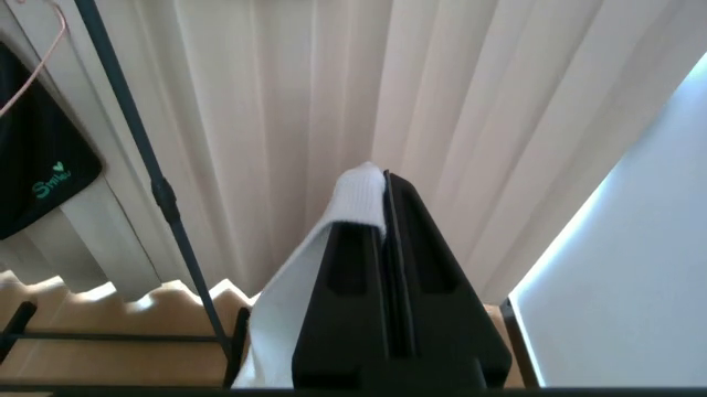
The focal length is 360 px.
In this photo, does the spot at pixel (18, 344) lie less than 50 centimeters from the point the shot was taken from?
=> no
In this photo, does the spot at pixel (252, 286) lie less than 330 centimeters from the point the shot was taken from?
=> yes
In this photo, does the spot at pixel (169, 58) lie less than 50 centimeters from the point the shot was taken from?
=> no
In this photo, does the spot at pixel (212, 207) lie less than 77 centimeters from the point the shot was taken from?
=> no
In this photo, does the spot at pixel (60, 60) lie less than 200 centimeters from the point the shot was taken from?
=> yes
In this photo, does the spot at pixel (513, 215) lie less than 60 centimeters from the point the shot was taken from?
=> no
